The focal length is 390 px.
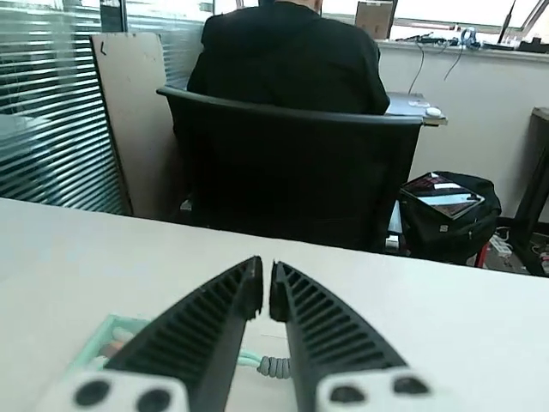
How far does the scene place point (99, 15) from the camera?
3.875ft

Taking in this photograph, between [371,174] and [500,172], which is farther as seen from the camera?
[500,172]

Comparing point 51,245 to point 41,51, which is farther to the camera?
point 41,51

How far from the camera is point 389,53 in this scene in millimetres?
2084

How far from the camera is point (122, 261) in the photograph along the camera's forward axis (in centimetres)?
52.1

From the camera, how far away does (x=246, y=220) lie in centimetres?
95.0

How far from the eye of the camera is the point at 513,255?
2.005 m

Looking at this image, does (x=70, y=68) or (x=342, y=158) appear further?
(x=70, y=68)

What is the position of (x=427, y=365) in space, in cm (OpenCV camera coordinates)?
(15.2, 16.7, 40.7)

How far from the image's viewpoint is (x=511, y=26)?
6.660 ft

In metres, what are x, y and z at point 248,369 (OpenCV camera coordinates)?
(-0.034, 0.160, 0.380)

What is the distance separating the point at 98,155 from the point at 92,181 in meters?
0.087

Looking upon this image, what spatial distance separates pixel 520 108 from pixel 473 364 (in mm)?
2085

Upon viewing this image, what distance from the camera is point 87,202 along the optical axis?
1.250m

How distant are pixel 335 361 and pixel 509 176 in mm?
2480

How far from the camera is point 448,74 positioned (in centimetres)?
208.2

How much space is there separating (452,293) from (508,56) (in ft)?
6.374

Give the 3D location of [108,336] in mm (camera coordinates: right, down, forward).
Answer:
(-180, 134, 400)

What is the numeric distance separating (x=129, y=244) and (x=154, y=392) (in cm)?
52.4

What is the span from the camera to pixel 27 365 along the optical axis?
362 millimetres

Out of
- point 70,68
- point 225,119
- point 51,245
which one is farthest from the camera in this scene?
point 70,68

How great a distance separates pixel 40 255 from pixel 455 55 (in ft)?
7.011

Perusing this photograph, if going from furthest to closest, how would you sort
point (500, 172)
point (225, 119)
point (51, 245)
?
point (500, 172), point (225, 119), point (51, 245)
